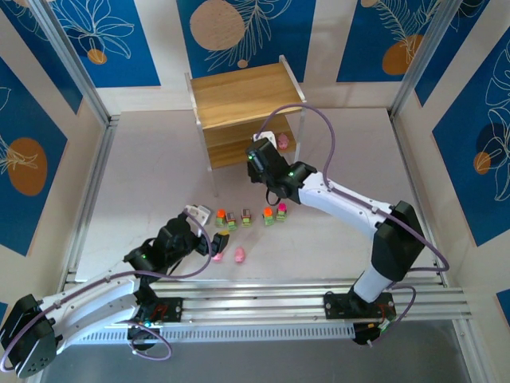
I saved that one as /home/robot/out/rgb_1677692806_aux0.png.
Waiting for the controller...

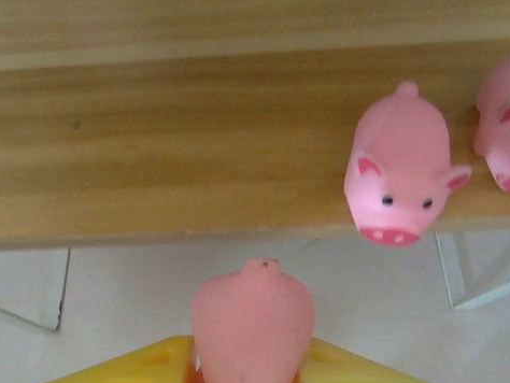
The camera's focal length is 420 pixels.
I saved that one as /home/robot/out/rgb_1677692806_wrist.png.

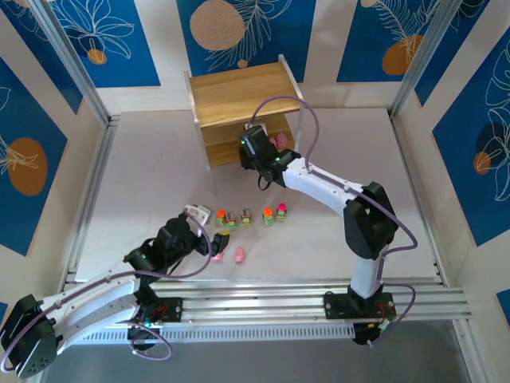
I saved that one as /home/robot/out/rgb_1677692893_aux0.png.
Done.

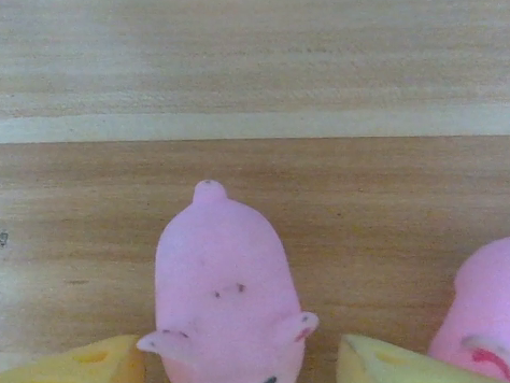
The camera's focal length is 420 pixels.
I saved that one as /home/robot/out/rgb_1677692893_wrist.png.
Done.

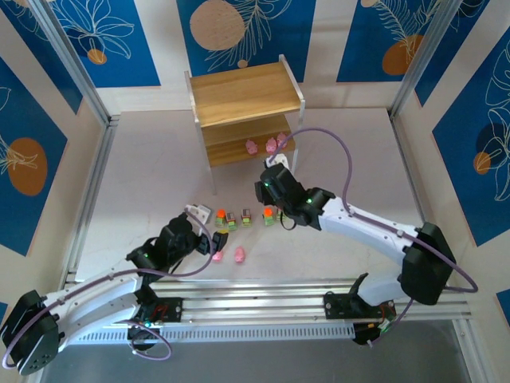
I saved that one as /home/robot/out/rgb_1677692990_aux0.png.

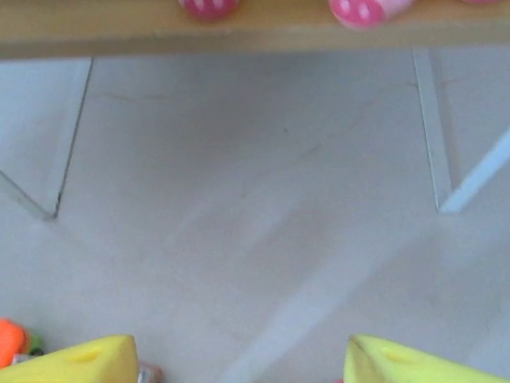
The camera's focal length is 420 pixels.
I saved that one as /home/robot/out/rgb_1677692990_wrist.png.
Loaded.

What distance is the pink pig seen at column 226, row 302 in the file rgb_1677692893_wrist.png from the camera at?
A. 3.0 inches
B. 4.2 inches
A
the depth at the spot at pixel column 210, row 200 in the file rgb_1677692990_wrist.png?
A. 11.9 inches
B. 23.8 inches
A
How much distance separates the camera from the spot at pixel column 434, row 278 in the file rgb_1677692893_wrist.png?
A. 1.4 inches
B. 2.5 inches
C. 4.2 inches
C
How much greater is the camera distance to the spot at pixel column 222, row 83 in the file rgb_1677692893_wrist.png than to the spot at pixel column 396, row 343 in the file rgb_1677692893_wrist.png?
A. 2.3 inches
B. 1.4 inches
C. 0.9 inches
B
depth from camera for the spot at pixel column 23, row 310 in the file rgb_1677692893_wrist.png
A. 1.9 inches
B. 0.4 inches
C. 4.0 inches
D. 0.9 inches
C
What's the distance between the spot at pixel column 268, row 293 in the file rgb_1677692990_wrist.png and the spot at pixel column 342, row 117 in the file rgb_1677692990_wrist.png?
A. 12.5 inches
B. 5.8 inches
B
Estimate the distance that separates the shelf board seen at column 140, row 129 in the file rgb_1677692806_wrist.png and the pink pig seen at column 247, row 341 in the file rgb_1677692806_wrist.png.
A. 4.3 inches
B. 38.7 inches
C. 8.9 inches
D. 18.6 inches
A
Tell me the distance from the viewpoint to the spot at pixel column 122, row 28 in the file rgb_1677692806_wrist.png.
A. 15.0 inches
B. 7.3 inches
B
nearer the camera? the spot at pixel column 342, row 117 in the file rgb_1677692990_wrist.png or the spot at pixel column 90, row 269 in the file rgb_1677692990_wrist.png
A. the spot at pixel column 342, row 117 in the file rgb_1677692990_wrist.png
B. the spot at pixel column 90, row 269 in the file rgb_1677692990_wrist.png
B
